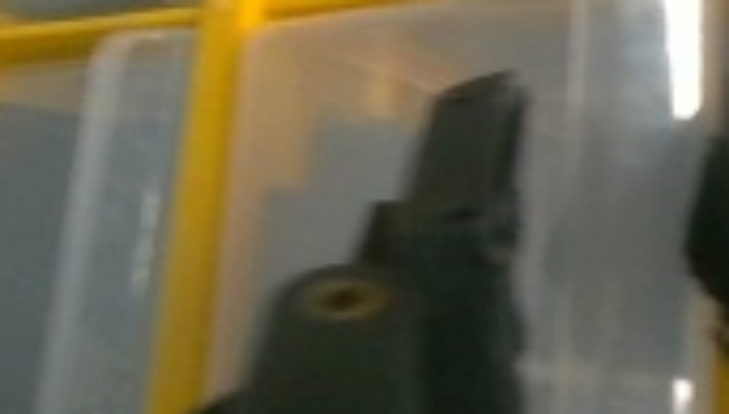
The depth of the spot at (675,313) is 0.092 meters.
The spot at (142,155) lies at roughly 0.165 meters from the camera.
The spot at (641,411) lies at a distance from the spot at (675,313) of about 0.010 meters.
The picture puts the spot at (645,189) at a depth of 0.093 meters.
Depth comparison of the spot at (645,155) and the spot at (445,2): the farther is the spot at (445,2).
